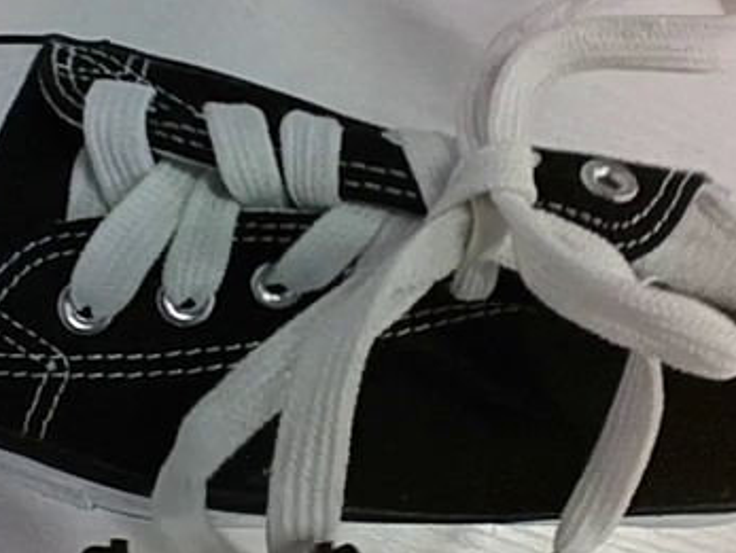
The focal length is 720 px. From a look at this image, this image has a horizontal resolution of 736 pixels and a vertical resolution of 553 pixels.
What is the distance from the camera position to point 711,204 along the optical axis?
0.407 ft

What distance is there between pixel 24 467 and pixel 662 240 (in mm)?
118

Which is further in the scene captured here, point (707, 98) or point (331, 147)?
point (707, 98)

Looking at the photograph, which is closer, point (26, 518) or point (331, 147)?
point (331, 147)

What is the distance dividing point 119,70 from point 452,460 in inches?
3.73

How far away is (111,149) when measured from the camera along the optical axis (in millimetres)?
108

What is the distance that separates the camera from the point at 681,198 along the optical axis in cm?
11.5

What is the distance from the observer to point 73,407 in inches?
4.52

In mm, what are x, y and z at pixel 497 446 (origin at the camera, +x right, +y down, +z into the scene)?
(24, 31, 128)

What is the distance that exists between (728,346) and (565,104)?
0.364ft

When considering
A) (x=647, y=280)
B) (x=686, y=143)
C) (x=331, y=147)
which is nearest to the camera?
(x=331, y=147)

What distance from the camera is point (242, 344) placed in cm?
12.2

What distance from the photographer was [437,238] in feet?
0.334

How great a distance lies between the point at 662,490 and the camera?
0.442 ft

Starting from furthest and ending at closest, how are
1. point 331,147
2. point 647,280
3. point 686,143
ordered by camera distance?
point 686,143 > point 647,280 > point 331,147

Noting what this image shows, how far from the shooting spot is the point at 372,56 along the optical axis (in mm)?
179

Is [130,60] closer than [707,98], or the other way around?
[130,60]

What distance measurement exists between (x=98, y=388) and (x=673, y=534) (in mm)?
140

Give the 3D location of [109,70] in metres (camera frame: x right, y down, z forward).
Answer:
(-0.048, -0.038, 0.125)

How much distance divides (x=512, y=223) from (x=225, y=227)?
0.146 feet

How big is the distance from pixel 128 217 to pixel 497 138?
0.058 meters

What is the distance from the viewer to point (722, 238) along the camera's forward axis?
0.132 meters

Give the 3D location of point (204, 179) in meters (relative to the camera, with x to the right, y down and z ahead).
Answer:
(-0.026, -0.015, 0.112)
